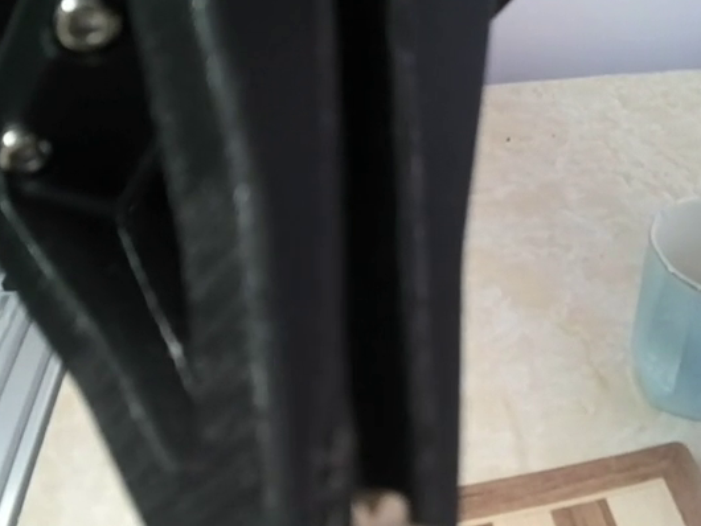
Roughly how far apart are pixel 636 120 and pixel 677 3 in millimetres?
195

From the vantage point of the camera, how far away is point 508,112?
66.5 cm

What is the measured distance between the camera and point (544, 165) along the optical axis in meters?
0.587

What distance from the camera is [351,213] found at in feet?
0.209

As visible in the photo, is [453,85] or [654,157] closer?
[453,85]

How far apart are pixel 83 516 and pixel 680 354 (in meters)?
0.346

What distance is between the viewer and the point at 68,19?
0.213 ft

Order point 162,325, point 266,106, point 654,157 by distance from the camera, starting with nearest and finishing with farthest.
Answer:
point 266,106 < point 162,325 < point 654,157

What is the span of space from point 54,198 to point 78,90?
0.017m

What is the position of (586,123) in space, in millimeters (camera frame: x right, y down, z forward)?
(231, -136, 636)

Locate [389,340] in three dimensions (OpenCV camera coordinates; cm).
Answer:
(0.3, 0.7, 5.7)

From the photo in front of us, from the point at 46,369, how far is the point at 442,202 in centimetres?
46.2

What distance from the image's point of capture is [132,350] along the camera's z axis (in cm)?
6.8

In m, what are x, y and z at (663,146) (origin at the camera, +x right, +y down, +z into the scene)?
(0.292, -0.108, 0.594)

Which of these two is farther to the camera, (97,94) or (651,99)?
(651,99)

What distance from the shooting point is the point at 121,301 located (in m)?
0.075

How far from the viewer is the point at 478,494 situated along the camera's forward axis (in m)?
0.328

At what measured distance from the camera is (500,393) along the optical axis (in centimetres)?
40.6

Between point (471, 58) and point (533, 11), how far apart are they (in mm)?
702

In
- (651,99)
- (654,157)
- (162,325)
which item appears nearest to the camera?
(162,325)

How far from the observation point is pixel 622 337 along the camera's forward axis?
1.403 ft

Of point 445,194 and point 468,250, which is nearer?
point 445,194

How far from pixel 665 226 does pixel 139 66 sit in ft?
1.109
